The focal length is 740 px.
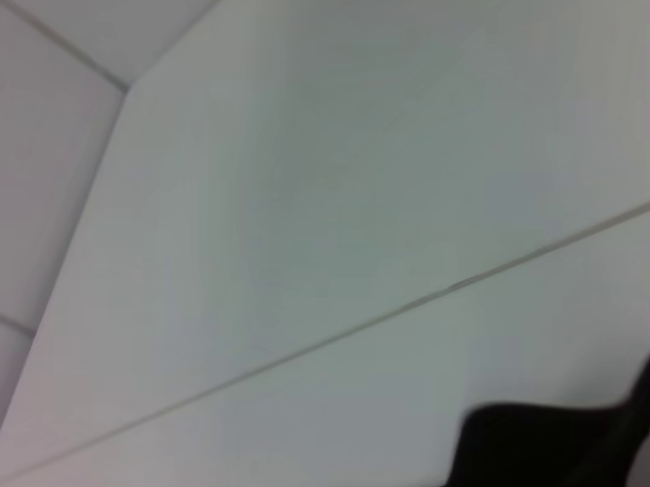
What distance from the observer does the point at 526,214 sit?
1.203 feet

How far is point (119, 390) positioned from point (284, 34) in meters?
0.370

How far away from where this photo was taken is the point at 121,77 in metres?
1.049

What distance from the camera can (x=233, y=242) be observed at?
590 millimetres

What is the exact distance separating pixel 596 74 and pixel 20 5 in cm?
81.6

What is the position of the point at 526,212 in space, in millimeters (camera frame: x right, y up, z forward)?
(100, 16, 368)

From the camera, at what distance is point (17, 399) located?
2.560 feet

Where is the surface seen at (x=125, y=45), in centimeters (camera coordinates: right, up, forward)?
(-26.8, 26.6, 100.5)

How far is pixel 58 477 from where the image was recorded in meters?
0.614

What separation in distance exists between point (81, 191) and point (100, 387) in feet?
1.268

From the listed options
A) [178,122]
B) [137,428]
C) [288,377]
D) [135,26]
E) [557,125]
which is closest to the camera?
[557,125]

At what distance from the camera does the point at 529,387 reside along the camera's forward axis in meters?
0.315

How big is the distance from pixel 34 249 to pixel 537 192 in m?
0.687

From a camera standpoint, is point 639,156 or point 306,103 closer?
point 639,156

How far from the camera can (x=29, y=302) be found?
0.863 m

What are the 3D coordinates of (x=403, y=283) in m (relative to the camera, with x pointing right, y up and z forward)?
(0.043, -0.022, 0.411)

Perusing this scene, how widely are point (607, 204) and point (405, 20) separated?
0.284 meters

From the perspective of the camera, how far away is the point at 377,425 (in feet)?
1.215

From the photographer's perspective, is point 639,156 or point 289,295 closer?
point 639,156

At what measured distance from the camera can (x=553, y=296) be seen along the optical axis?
32.9cm

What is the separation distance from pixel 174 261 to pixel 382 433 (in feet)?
1.127

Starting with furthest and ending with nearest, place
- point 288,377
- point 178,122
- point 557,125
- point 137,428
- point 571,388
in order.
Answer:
point 178,122
point 137,428
point 288,377
point 557,125
point 571,388

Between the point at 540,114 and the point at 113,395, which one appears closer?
the point at 540,114
